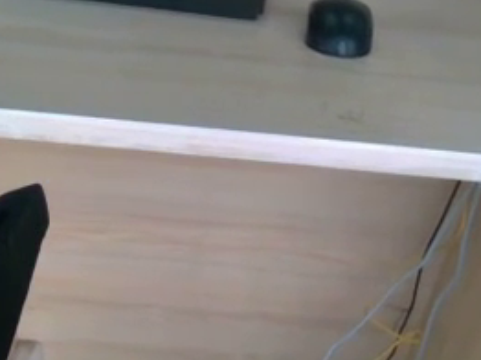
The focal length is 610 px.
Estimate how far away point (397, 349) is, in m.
1.059
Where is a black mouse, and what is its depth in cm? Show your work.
Position in the image: (340, 26)
Endpoints: (309, 27), (371, 27)
Span in pixels = 371 - 309 = 62 px
Physical span ~ 4.7 cm
Depth = focal length * physical span / span in pixels = 610 * 4.7 / 62 = 46.2 cm
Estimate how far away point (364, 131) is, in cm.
37.1
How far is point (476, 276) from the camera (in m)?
0.855
